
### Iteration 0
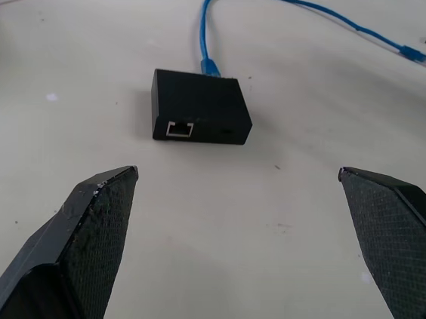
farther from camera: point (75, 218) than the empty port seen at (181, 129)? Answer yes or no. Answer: No
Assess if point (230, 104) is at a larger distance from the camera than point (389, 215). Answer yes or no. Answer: Yes
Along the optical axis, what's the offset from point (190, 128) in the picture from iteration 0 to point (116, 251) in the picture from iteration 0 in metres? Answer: -0.091 meters

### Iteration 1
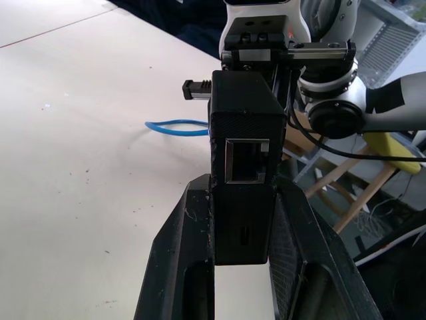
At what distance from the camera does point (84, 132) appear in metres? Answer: 0.270 meters
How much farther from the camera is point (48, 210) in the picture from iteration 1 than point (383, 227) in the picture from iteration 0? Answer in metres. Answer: 0.118 meters
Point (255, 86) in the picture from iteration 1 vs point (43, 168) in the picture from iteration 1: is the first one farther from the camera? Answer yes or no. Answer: No
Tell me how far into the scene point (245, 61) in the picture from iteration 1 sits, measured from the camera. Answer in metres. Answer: 0.160 meters
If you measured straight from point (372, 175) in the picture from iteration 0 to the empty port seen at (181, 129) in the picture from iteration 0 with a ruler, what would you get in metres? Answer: 0.107 meters
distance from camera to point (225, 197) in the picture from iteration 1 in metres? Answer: 0.081 meters
